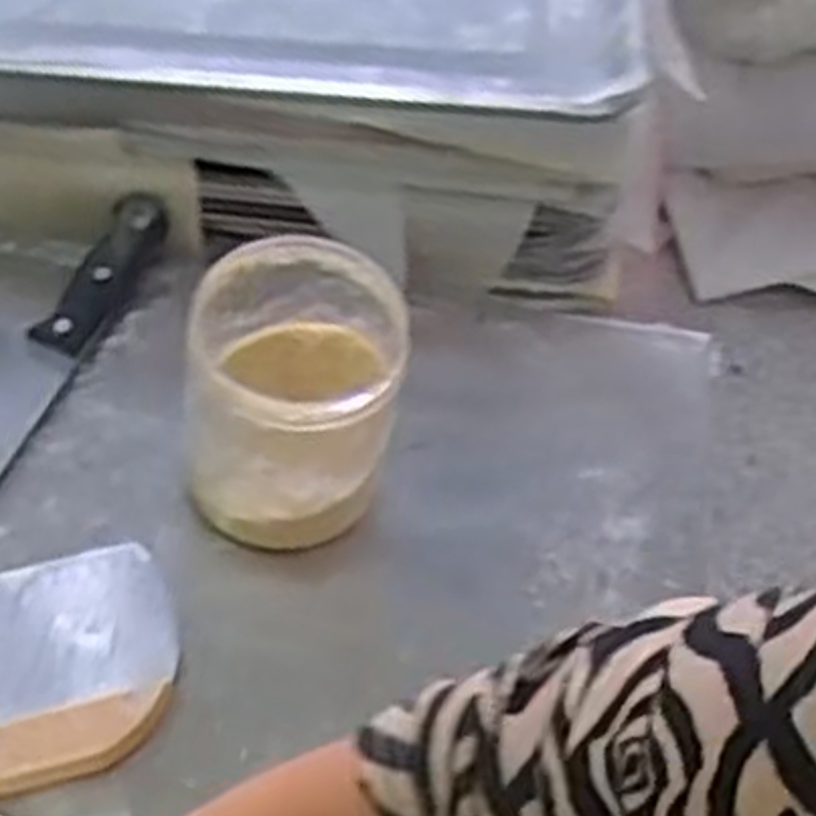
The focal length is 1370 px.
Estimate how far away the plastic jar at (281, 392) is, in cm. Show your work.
Edges: (294, 234), (294, 552)
Physical span ≈ 15.0 cm
Apparent span = 552 - 234 = 318 px
Depth = focal length × physical span / apparent span = 1370 × 15.0 / 318 = 64.6 cm
